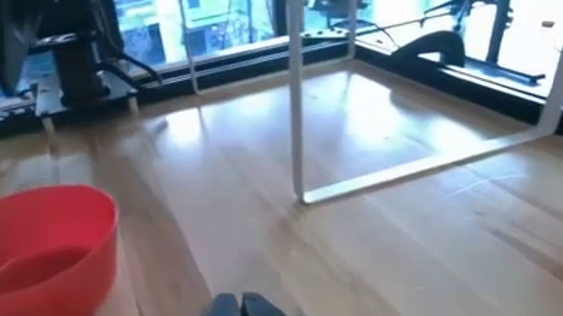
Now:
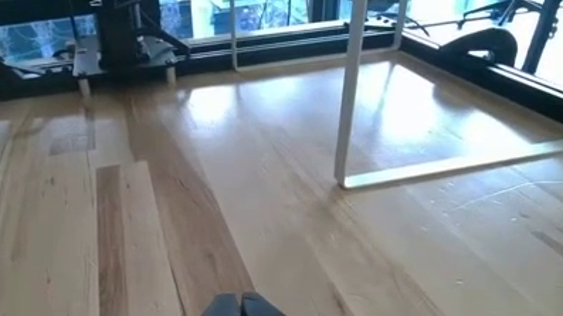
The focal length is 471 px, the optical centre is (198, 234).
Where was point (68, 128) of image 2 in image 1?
[34, 168]
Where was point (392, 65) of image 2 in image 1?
[349, 75]
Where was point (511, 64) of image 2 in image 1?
[461, 64]
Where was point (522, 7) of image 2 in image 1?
[478, 1]
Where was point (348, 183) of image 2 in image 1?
[308, 198]
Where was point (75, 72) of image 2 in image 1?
[38, 112]
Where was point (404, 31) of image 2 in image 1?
[357, 40]
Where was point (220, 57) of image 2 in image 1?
[180, 83]
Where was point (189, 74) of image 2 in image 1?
[151, 102]
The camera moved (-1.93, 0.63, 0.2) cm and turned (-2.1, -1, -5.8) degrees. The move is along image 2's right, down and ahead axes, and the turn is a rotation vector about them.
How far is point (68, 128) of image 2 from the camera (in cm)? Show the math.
Match in image 1: (34, 168)
Lens distortion: small
Without the rotation = (34, 168) rotated by (2.1, 1, 5.8) degrees = (50, 135)
Parallax in x = 50 - 68 = -18 px
Pixels from centre = 50 - 198 = -148 px
Depth = (focal length · move right - pixels from centre · move ahead) / parallax = (471 · (-1.93) - (-148) · 0.2) / (-18) = (-909.03 - (-29.6)) / (-18) = -879.43 / (-18) = 48.9 cm
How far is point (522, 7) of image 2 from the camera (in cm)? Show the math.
Match in image 1: (478, 1)
Lens distortion: small
Without the rotation = (478, 1) rotated by (2.1, 1, 5.8) degrees = (518, 7)
Parallax in x = 518 - 522 = -4 px, too small to triangulate
Depth by eye ≈ 307.9 cm
